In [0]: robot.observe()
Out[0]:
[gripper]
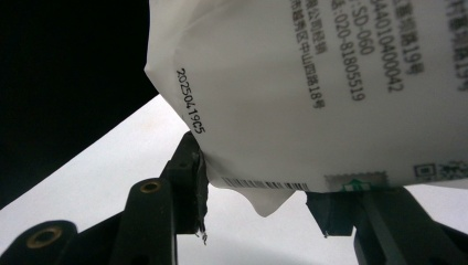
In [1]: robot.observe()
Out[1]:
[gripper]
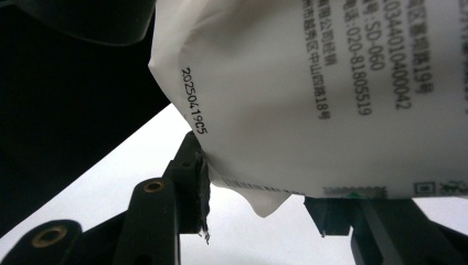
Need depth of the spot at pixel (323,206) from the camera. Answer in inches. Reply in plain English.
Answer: I'd estimate 2.9 inches.
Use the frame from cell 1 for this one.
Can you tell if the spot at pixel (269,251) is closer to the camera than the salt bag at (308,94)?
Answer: No.
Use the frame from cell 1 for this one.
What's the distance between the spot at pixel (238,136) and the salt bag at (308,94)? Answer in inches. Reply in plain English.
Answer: That's roughly 1.0 inches.
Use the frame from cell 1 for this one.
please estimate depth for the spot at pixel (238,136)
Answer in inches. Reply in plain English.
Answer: The camera is 2.8 inches from the spot at pixel (238,136).
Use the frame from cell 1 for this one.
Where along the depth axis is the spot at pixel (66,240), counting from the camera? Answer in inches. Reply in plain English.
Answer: That's 2.0 inches.
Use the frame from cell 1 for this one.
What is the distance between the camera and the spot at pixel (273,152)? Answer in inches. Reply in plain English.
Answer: 2.7 inches or so.
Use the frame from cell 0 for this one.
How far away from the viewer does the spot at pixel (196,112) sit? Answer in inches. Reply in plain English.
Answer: About 3.2 inches.
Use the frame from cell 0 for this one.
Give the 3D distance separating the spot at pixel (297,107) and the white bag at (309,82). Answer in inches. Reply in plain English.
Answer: 0.3 inches or so.
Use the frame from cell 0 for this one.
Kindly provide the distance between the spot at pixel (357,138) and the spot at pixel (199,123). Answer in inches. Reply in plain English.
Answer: Somewhere around 1.9 inches.
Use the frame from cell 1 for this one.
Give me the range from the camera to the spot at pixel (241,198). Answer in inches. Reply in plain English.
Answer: The depth is 9.2 inches.
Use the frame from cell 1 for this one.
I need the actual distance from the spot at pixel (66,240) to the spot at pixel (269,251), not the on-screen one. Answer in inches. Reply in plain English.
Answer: I'd say 6.2 inches.
